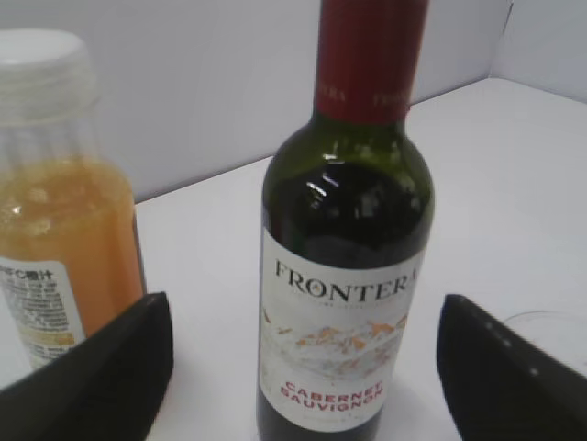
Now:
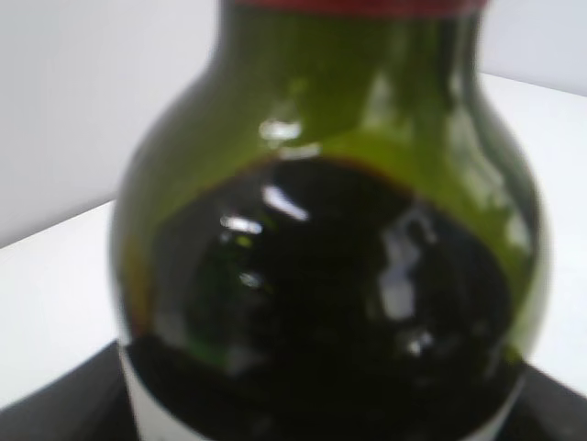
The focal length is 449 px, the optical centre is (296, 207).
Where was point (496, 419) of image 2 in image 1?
on the gripper
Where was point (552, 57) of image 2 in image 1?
out of view
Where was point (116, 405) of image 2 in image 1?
on the gripper
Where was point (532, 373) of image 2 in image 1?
on the gripper
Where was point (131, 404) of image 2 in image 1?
on the gripper
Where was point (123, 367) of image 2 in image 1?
on the gripper
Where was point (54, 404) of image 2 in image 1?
on the gripper
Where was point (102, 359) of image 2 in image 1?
on the gripper
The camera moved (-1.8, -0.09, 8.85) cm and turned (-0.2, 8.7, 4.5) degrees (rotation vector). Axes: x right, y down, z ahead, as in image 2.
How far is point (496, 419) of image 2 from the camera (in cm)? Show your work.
Match in image 1: it moves with the camera, so can't triangulate
Estimated depth ≈ 7.2 cm
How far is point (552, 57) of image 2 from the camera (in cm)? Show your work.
Match in image 1: out of view, so can't triangulate
Estimated depth ≈ 63.6 cm
